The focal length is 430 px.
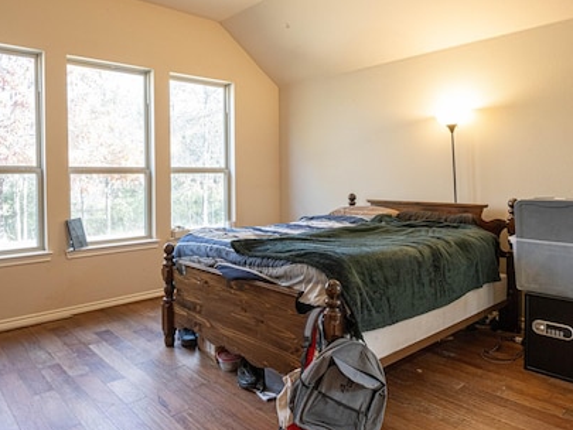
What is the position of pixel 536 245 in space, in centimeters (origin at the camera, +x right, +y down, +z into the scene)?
(150, 17, 279)

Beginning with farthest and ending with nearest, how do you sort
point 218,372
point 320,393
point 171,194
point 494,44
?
point 171,194 → point 494,44 → point 218,372 → point 320,393

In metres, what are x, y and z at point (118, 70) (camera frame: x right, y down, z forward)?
(-1.63, -1.40, 3.95)

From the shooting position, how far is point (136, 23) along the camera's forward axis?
3.91 metres

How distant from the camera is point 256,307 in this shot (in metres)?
2.44

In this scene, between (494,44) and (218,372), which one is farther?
(494,44)

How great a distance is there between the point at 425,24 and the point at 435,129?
0.93 meters

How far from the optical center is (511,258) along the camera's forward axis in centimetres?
354

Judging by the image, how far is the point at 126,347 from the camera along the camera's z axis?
3037 millimetres

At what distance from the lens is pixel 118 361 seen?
110 inches

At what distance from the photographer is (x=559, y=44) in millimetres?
3355

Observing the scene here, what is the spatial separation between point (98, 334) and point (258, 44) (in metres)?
3.39

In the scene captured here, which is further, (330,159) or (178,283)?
(330,159)

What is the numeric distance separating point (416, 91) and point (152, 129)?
260 centimetres

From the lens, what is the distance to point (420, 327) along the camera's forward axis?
2.56 meters

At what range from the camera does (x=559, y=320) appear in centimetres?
277

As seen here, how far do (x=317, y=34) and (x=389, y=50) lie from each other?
72 centimetres

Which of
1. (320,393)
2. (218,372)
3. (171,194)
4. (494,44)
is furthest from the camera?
(171,194)

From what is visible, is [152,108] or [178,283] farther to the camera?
[152,108]

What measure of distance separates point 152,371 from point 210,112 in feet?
9.78

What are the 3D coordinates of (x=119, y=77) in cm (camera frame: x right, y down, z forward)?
(-163, -134, 397)

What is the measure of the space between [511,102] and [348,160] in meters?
1.63

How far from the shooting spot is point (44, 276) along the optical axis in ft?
11.5
